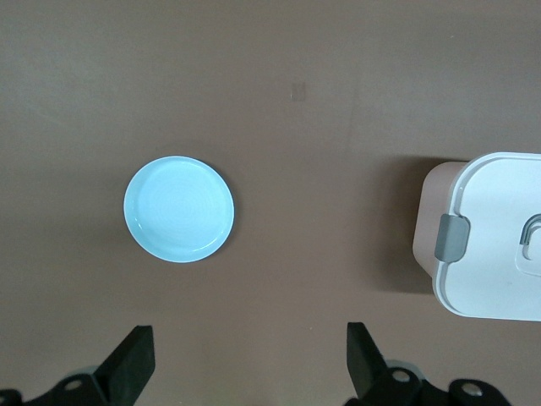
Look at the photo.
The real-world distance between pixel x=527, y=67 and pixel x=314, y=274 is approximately 50cm.
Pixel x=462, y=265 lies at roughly 45cm from the camera.
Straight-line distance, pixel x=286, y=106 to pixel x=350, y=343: 46cm.
